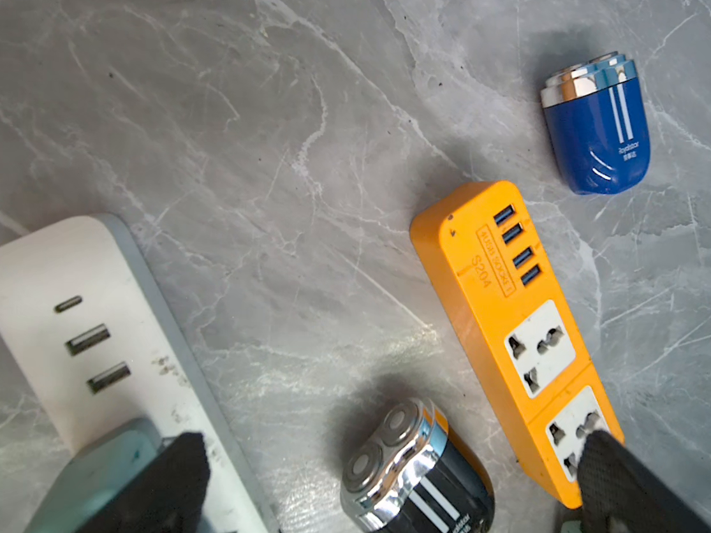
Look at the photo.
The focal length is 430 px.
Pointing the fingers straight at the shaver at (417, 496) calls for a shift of 0.01 m to the right and 0.10 m down.
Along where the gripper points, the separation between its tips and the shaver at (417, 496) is 0.05 m.
